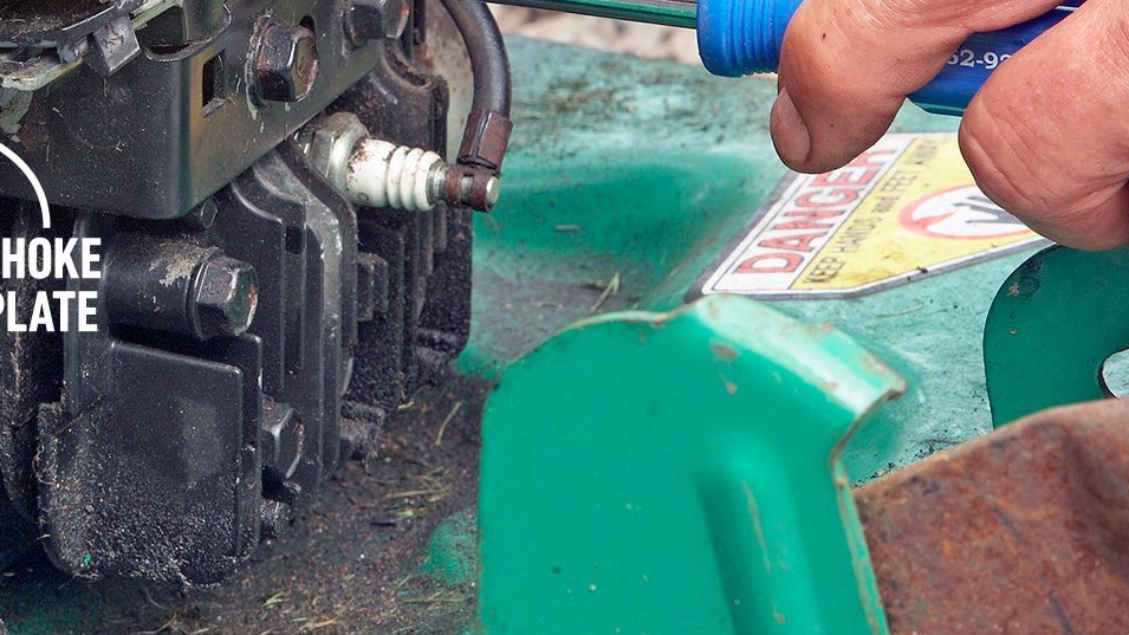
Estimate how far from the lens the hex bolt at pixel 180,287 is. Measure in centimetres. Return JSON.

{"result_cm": 64.2}

